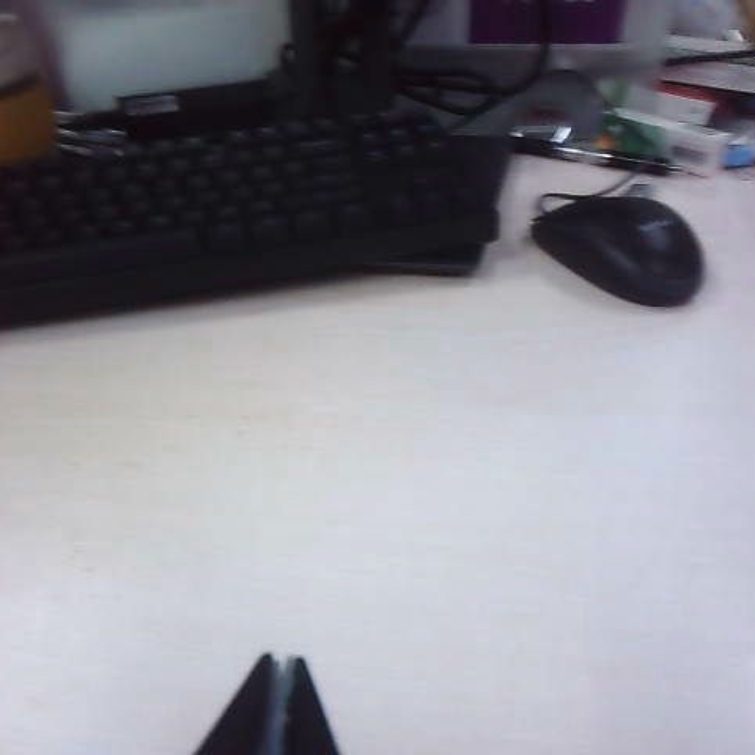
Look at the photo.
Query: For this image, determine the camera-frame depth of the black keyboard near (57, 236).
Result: Looks like 394 millimetres.
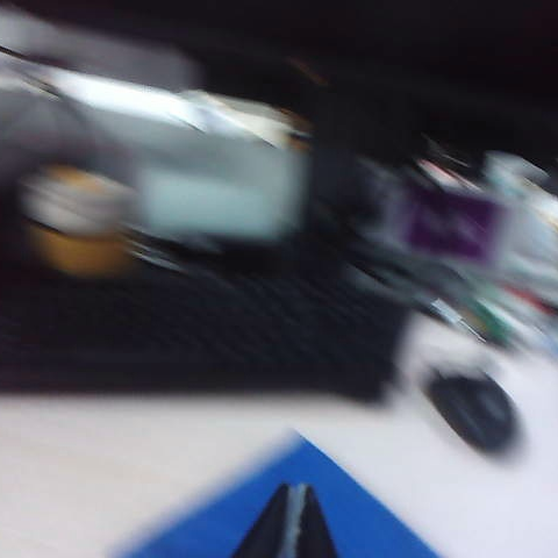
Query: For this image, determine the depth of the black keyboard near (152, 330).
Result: Looks like 465 millimetres.
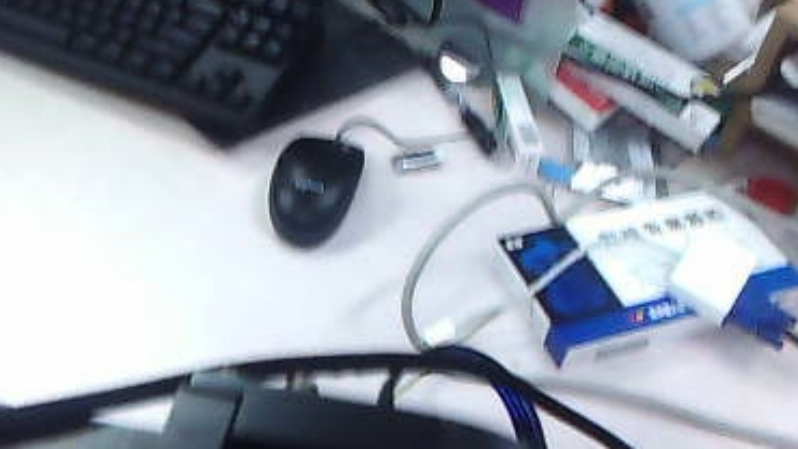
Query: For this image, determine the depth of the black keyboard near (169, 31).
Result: Looks like 785 millimetres.
